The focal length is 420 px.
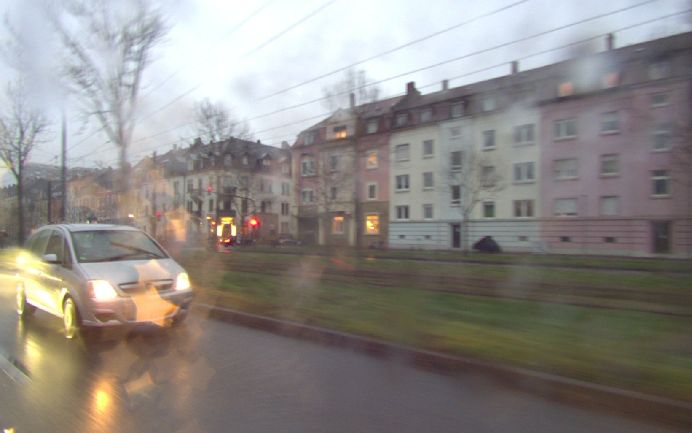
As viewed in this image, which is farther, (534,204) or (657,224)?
(534,204)

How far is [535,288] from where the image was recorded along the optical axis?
982cm

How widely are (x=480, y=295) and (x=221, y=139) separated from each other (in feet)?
79.9

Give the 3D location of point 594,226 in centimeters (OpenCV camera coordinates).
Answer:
(1884, 75, 3270)

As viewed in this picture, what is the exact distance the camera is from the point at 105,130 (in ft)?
40.8

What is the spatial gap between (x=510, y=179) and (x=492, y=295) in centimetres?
3064

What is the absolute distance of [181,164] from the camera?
240 feet

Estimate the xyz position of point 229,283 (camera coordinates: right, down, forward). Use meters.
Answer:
(-2.84, 1.59, 10.12)

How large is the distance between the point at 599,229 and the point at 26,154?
122 feet

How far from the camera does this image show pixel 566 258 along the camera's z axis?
27873mm

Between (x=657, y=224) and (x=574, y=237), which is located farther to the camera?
(x=574, y=237)

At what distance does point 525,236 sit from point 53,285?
3580 cm

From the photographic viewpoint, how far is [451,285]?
10.4 m

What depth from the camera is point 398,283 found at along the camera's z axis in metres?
11.0

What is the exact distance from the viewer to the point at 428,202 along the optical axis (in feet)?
137

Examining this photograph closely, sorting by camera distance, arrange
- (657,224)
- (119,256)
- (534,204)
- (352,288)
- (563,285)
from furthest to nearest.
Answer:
(534,204) → (657,224) → (563,285) → (352,288) → (119,256)

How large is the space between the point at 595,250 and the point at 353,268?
81.4ft

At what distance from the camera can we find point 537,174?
35.4 meters

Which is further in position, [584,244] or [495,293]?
[584,244]

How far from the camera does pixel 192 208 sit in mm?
69607

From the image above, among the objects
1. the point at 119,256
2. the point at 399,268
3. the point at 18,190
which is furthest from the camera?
the point at 18,190

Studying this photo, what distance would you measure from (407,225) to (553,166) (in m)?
14.2

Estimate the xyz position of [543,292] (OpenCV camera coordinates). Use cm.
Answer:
(422, 159, 916)
